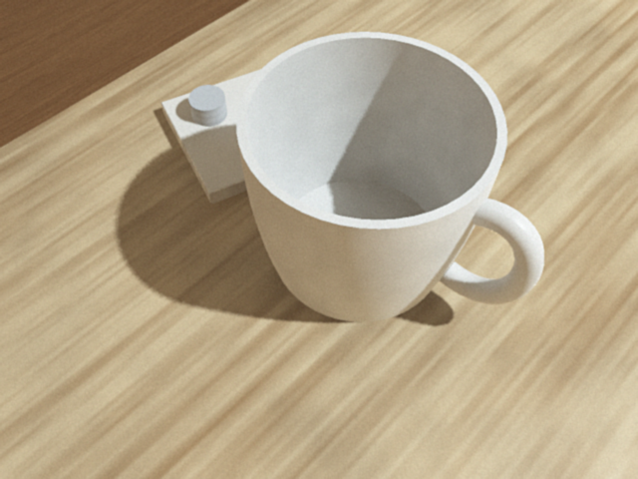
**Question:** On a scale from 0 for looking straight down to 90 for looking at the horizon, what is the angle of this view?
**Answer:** approx. 34°

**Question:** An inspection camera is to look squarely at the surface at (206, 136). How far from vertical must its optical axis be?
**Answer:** approx. 0°

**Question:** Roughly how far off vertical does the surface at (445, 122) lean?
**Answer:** approx. 4°

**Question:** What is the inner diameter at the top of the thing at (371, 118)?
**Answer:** approx. 8.7 centimetres

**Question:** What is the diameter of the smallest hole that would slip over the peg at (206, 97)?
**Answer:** approx. 1.8 centimetres

